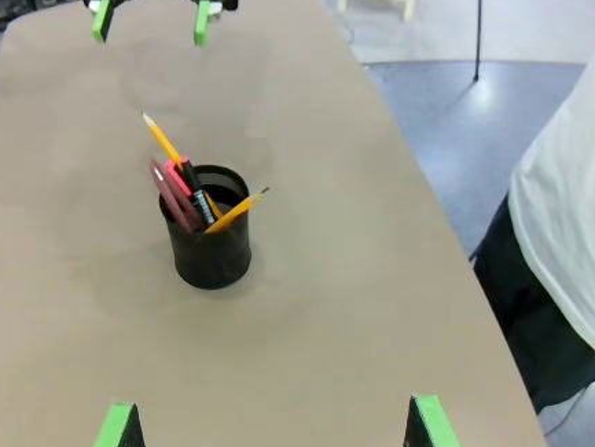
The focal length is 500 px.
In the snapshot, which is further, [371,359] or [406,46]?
[406,46]

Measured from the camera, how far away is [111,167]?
60.0cm

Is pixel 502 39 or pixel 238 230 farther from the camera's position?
pixel 502 39

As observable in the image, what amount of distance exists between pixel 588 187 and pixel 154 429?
0.56m

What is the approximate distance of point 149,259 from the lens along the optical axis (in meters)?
0.52

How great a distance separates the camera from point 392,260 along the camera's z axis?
53.9cm

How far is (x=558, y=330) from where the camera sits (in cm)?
66.7

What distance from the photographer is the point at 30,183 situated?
22.78 inches

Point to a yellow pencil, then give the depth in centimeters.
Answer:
[164, 142], 44.2 centimeters

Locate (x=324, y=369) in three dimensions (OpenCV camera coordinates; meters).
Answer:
(0.027, 0.137, 0.459)

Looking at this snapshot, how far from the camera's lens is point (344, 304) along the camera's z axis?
1.649 feet

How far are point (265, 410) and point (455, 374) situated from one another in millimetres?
189

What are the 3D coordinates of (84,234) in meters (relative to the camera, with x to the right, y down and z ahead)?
(-0.242, 0.009, 0.535)

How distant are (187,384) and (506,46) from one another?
2870mm

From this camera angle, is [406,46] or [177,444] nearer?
[177,444]

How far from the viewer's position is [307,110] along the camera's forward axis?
68.1 centimetres

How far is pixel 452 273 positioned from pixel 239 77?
414 millimetres

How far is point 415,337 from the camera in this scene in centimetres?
48.4
